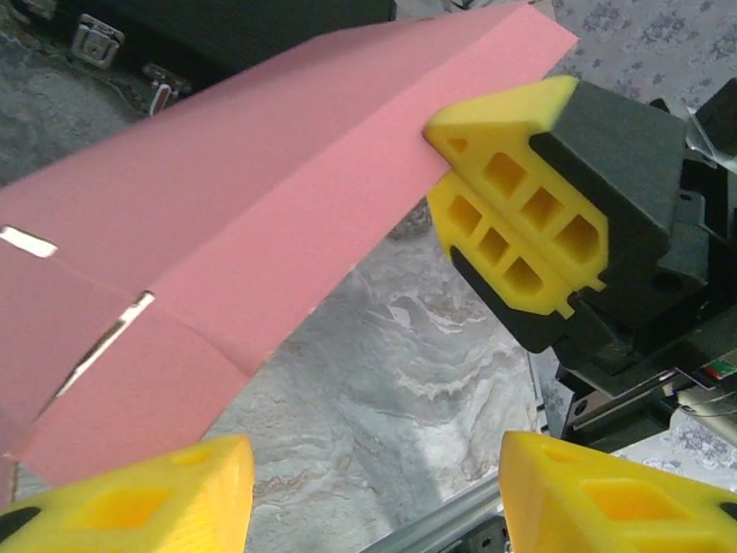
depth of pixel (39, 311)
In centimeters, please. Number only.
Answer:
8
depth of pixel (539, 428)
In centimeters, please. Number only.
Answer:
64
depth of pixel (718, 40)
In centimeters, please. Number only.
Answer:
56
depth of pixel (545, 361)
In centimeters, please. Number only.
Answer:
73
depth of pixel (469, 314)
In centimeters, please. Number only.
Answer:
59
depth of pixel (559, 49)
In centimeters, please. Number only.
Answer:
19
